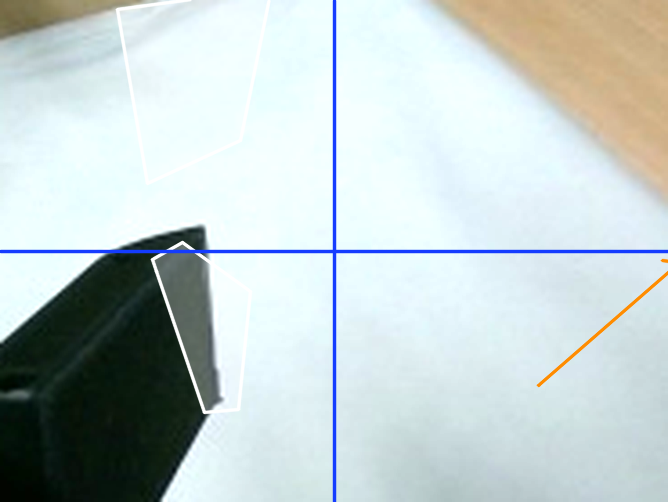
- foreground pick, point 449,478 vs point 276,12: Point 449,478.
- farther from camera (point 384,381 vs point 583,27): Point 583,27.
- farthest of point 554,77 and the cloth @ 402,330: Point 554,77.
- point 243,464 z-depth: 0.175m.
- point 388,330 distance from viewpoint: 0.185m.
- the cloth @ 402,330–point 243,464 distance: 0.046m.
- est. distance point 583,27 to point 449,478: 0.148m.
